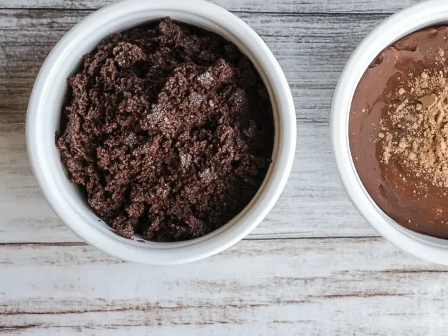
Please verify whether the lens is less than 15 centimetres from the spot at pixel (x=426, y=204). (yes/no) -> No.
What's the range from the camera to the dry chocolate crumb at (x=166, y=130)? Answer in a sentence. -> Its depth is about 26.0 centimetres.
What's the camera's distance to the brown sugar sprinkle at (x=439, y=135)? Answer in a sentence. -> Its depth is about 26.0 centimetres.
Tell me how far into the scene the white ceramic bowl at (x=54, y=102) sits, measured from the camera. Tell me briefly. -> Roughly 26.6 centimetres from the viewpoint.
